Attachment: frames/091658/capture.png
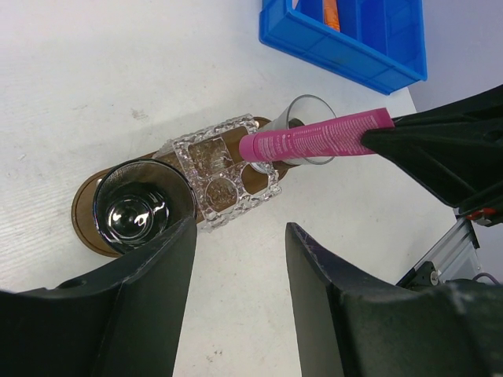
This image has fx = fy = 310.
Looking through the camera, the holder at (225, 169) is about 32.3 centimetres away.
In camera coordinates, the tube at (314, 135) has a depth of 24.2 centimetres.
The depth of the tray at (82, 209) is 31.9 centimetres.
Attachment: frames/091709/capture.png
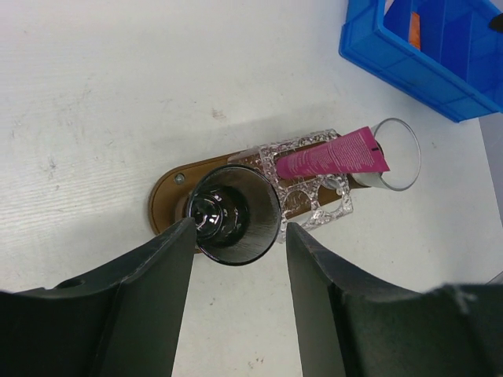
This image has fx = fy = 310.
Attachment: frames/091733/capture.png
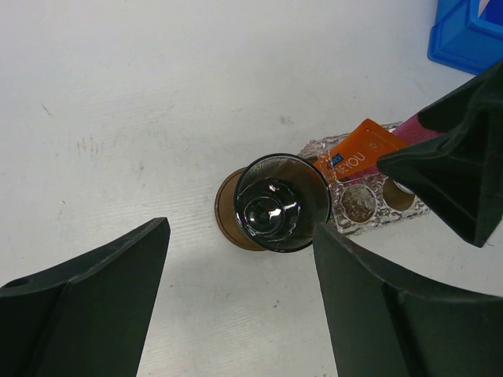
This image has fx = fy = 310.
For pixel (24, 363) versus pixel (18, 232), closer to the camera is pixel (24, 363).
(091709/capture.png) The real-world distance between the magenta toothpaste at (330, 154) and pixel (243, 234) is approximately 11.5 centimetres.
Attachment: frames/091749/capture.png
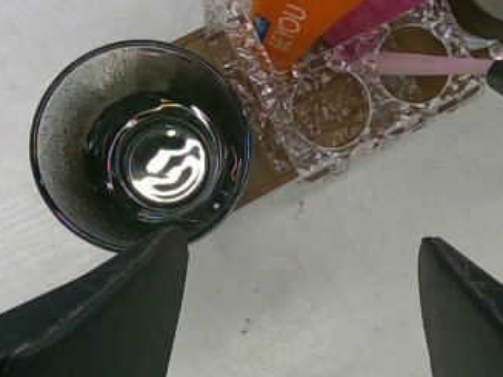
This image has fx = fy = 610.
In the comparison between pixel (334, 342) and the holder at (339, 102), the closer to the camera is the holder at (339, 102).
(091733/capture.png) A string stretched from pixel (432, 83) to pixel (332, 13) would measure 18.2 centimetres.
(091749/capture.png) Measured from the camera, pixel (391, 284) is 38.2 centimetres away.
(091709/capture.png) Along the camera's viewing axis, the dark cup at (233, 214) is 30.7 centimetres out.
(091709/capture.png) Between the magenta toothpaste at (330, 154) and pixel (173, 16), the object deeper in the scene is pixel (173, 16).
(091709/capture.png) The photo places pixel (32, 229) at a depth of 29.8 centimetres.
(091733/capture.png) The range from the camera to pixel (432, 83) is 45.6 centimetres.
